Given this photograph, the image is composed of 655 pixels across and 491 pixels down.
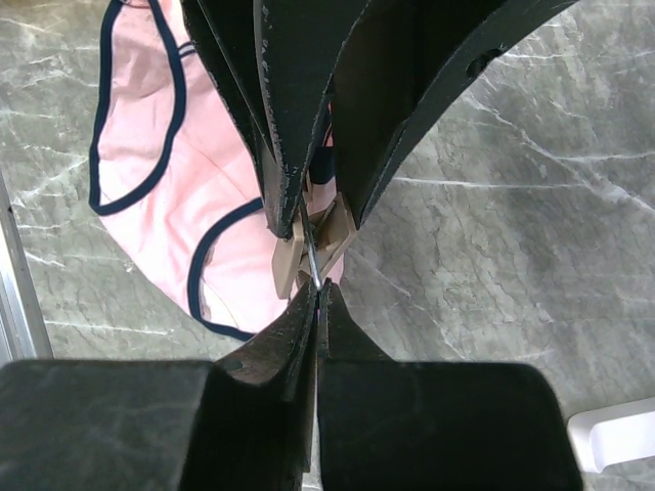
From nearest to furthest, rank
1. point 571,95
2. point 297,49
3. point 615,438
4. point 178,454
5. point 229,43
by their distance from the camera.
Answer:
point 178,454 → point 297,49 → point 229,43 → point 615,438 → point 571,95

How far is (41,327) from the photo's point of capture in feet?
0.972

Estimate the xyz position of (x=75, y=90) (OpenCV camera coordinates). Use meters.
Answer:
(-0.197, -0.116, 0.302)

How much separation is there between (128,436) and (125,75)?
0.337 metres

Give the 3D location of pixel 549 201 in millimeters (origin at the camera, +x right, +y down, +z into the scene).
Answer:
(157, -31, 293)

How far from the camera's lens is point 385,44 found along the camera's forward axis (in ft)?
0.358

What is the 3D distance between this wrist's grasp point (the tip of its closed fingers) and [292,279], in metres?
0.017

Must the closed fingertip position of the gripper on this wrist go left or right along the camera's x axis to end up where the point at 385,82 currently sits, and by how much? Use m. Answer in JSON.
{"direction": "right", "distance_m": 0.019}

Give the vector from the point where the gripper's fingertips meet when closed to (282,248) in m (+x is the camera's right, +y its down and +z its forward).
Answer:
(-0.015, -0.017, 0.005)

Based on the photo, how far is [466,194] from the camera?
29.5cm

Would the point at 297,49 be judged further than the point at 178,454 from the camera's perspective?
Yes

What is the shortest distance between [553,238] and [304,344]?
26.3 cm

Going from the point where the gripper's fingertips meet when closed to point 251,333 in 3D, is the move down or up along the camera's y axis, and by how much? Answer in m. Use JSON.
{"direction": "down", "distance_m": 0.048}

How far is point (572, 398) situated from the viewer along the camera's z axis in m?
0.288

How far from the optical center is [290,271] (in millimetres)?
153

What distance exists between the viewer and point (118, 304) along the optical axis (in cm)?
29.6

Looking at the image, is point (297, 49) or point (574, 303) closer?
point (297, 49)

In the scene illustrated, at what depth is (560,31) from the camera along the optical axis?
0.298m

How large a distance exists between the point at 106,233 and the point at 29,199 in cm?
6.6

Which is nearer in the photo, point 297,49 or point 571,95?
point 297,49

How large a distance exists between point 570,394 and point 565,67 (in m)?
0.241

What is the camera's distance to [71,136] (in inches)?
11.83

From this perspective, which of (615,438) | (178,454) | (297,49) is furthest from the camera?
(615,438)

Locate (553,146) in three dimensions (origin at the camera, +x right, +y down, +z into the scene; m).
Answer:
(0.161, -0.071, 0.295)

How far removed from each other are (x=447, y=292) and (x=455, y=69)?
0.219 m

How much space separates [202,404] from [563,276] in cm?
31.4

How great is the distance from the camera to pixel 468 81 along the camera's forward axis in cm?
10.2
